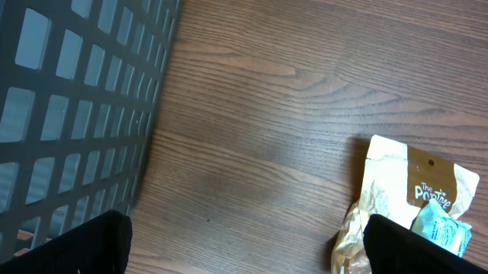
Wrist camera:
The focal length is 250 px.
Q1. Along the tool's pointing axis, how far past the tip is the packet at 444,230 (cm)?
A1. 10.3 centimeters

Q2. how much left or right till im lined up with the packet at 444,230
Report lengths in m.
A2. 0.194 meters to the right

